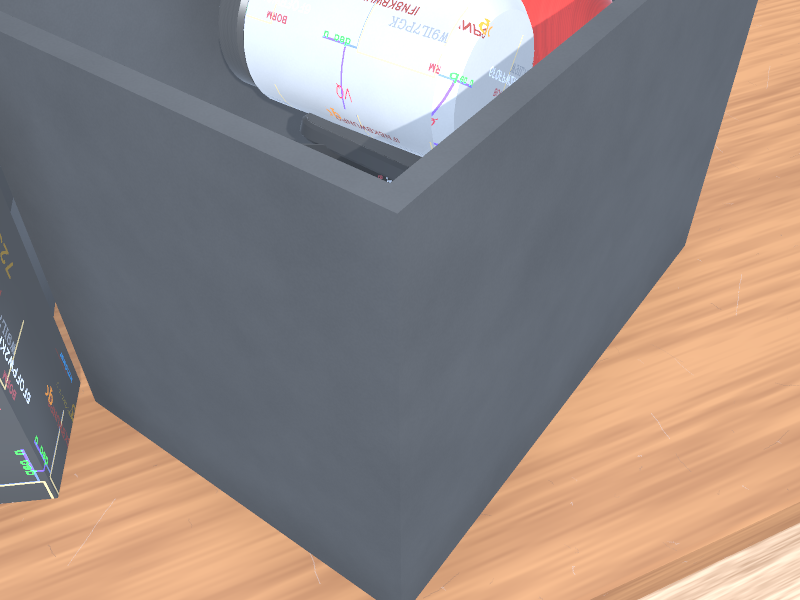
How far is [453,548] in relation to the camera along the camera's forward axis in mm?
389

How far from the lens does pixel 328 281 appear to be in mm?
249

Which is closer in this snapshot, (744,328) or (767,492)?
(767,492)

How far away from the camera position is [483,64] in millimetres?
322

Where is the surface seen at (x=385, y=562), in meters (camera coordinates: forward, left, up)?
(0.343, 0.006, -0.105)

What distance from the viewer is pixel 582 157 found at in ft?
1.014

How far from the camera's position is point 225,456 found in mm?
383

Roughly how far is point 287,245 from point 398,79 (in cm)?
10.1

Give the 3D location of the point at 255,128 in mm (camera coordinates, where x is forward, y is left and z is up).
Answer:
(240, 40, 48)

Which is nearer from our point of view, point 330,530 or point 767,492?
point 330,530

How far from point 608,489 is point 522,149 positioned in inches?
8.39

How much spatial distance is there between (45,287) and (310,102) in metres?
0.223

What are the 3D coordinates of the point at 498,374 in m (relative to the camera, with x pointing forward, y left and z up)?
(0.335, -0.038, -0.029)

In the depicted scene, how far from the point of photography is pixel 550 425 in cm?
43.9

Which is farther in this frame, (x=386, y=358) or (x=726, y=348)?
(x=726, y=348)

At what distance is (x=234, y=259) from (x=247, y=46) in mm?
126

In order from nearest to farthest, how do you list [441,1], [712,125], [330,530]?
[441,1]
[330,530]
[712,125]

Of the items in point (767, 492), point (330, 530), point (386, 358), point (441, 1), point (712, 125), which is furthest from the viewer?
point (712, 125)

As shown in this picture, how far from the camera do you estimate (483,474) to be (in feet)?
1.240

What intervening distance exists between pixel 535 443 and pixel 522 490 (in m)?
0.029

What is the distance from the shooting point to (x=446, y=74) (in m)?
0.311

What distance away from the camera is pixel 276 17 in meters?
0.346

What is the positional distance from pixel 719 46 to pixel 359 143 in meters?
0.180
